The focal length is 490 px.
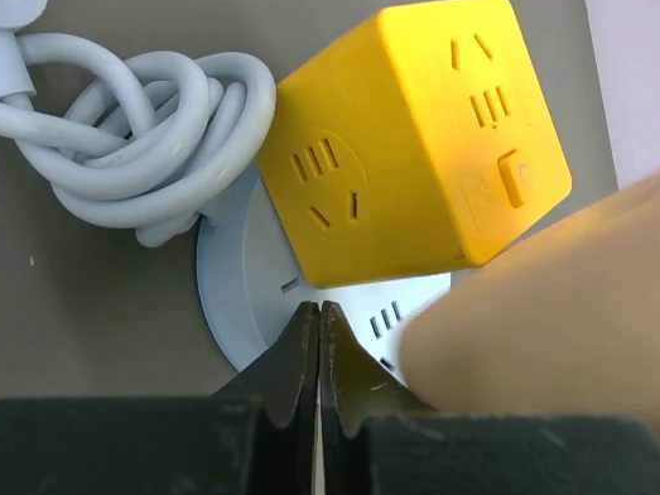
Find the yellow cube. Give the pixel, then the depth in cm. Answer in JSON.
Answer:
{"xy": [410, 137], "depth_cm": 10.9}

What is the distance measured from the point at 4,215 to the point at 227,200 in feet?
0.189

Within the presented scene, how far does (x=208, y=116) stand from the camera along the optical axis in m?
0.115

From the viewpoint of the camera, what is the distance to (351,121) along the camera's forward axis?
117 mm

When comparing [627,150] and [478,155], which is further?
[627,150]

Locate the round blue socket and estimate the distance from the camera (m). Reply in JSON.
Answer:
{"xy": [236, 291], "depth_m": 0.146}

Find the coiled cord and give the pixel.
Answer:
(133, 137)

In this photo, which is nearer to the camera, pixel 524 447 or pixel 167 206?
pixel 524 447

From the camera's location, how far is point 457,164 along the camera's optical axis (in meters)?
0.112

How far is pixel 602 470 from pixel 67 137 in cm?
11.6

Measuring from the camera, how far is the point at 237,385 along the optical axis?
0.279 ft

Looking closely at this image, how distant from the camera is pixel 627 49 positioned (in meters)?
0.463

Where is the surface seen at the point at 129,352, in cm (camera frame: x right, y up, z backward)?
(-5.8, -3.1, -14.1)

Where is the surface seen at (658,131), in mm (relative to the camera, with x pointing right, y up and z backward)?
(306, 108, -465)

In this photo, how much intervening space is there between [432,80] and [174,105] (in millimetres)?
63

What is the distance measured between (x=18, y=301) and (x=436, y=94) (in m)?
0.114

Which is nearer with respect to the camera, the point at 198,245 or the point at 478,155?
the point at 478,155

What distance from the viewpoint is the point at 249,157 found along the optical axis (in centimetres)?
11.5

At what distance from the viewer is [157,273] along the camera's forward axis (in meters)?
0.148

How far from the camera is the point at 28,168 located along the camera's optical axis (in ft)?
0.413
